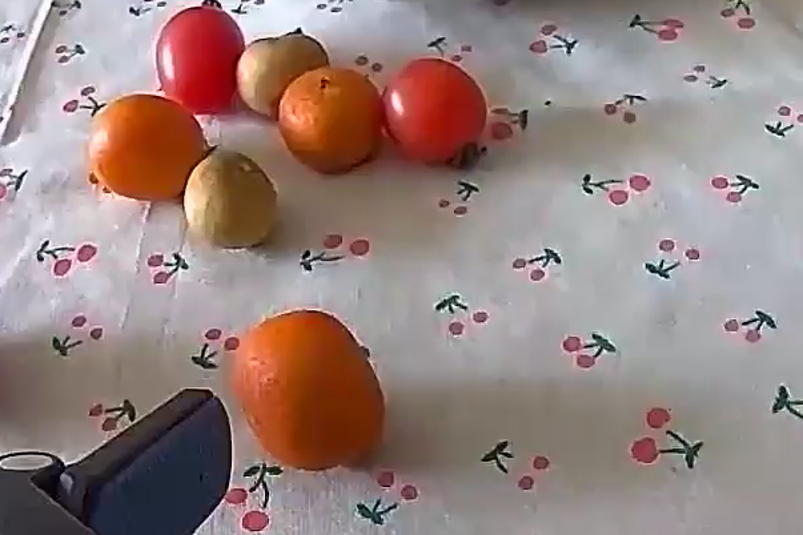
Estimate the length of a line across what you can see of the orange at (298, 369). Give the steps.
Actual span: about 3.5 cm
Edges: (278, 314), (335, 467)
Span in pixels = sqrt((335 - 278)^2 + (467 - 314)^2) = 163 px
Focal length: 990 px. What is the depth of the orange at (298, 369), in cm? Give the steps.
Distance from the camera = focal length * actual span / span in pixels = 990 * 3.5 / 163 = 21.3 cm
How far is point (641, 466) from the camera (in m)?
0.21
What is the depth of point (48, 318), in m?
0.24
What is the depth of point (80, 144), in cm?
29.1
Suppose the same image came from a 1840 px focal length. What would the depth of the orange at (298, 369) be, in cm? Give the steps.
Distance from the camera = focal length * actual span / span in pixels = 1840 * 3.5 / 163 = 39.5 cm
